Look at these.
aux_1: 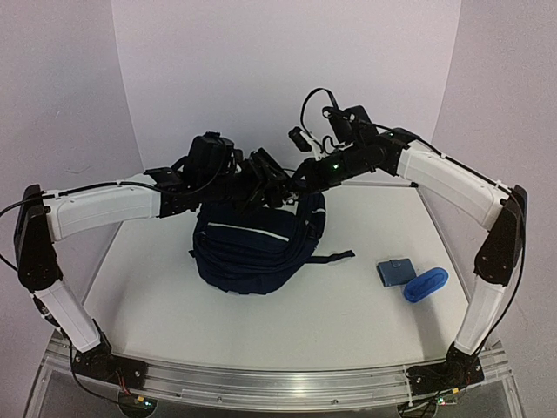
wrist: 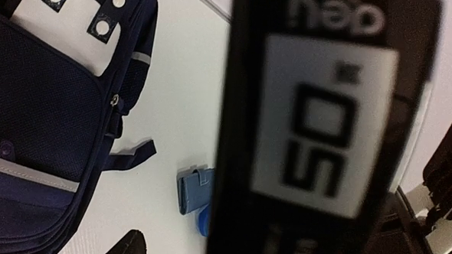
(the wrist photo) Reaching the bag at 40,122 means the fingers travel 147 millimetres left, 5 millimetres up and 87 millimetres forward.
